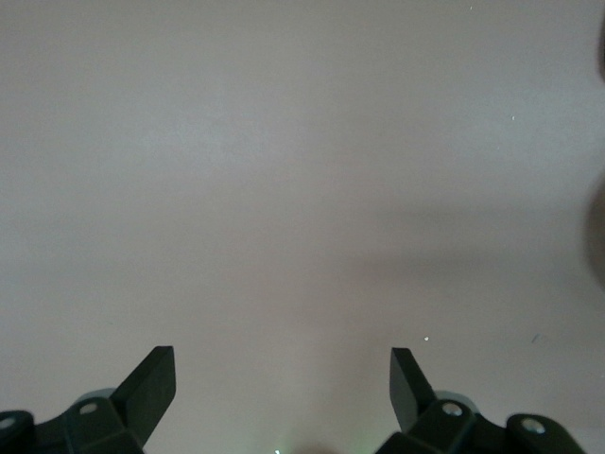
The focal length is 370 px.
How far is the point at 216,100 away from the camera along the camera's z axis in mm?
596

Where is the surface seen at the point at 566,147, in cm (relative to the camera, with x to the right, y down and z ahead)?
(41.8, -13.5, 58.1)

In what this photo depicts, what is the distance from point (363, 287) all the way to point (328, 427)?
282mm

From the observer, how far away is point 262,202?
62.0 cm

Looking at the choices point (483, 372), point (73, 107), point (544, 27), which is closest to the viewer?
point (544, 27)

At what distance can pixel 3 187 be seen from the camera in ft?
2.101

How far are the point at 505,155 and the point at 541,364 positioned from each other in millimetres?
375

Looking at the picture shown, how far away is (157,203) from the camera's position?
631 mm

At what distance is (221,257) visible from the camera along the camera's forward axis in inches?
25.21

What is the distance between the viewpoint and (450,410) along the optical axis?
0.102 m

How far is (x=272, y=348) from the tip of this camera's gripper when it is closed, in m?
0.524

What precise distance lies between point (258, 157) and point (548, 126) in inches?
18.41

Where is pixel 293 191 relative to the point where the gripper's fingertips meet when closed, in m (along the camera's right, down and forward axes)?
(-0.010, -0.128, 0.449)

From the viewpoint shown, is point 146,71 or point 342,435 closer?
point 146,71

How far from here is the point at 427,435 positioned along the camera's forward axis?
3.70 inches

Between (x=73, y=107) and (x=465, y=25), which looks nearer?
(x=465, y=25)

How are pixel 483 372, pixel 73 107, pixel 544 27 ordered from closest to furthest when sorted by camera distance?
pixel 544 27
pixel 73 107
pixel 483 372

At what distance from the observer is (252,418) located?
2.266ft

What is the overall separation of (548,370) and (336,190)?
0.496m

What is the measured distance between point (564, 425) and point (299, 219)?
1.997ft

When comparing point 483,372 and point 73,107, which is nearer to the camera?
point 73,107

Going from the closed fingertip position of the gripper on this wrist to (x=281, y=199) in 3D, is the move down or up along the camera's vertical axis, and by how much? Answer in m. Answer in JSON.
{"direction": "up", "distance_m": 0.116}

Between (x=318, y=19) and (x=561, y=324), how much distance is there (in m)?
0.653

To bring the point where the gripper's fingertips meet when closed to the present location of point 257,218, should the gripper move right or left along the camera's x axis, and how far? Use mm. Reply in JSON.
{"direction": "left", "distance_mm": 71}

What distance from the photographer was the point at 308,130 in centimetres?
59.3

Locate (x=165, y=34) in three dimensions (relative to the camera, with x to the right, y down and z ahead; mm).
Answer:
(-224, -316, 583)

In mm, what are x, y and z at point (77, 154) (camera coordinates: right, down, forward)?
(-390, -131, 623)
